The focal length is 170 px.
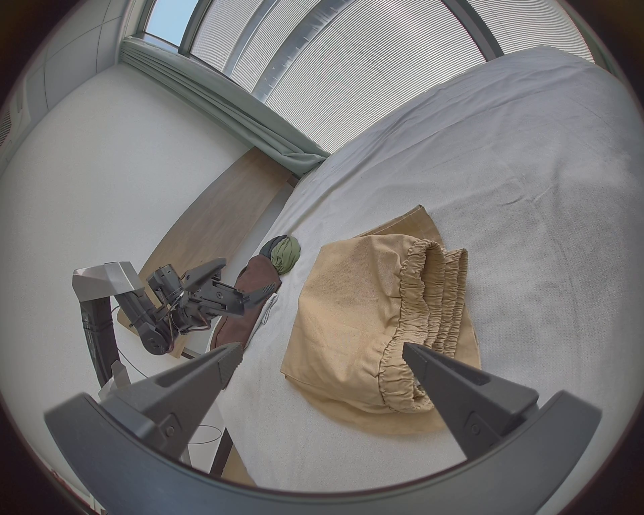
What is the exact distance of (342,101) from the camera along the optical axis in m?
0.854

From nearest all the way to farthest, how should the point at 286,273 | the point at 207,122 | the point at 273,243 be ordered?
the point at 286,273, the point at 273,243, the point at 207,122

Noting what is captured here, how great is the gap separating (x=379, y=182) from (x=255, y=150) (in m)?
1.240

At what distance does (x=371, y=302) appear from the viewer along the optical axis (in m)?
0.201

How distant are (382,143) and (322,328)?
624 mm

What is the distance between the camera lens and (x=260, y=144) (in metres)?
1.095

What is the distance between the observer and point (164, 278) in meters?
0.229

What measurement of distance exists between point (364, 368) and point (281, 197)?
130.5 centimetres

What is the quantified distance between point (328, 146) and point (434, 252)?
129.8cm

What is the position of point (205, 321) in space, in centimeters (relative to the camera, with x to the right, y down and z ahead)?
(-18.4, 9.9, 23.4)

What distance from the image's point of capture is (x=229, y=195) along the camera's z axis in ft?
3.311

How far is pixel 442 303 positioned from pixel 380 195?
27.6 cm

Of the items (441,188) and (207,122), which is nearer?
(441,188)

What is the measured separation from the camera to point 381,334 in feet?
0.498

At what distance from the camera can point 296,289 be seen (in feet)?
1.309

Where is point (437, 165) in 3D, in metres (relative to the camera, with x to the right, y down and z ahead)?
(0.213, -0.170, 0.258)

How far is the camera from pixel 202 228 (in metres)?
0.873

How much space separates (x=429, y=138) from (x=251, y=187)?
1.110 meters

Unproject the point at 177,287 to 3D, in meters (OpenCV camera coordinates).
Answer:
(-0.244, 0.049, 0.240)

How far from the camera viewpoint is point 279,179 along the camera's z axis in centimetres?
127.6

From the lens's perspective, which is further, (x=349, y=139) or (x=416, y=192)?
(x=349, y=139)

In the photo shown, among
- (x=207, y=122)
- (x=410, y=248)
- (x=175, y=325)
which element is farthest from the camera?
(x=207, y=122)
